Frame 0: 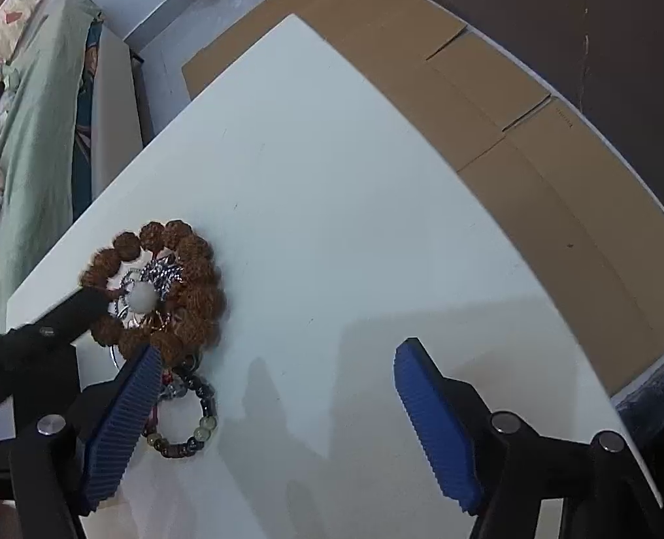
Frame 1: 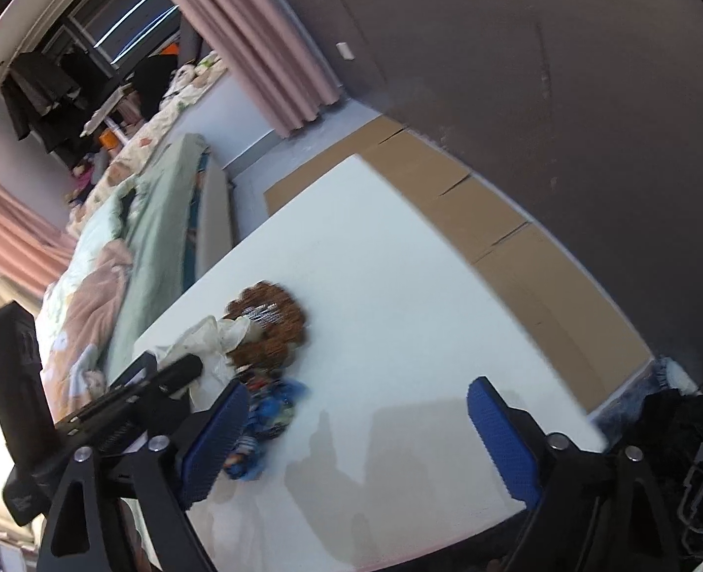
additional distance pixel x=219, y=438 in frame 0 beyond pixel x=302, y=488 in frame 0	2.8 centimetres.
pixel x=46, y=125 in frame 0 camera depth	62.1 centimetres.
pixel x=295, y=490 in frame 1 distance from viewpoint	17.7 centimetres.
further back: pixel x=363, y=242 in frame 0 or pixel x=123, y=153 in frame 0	Pixel x=123, y=153 in frame 0.
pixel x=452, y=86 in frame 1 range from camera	62.1 centimetres.
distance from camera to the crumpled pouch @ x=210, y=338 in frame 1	20.0 centimetres.
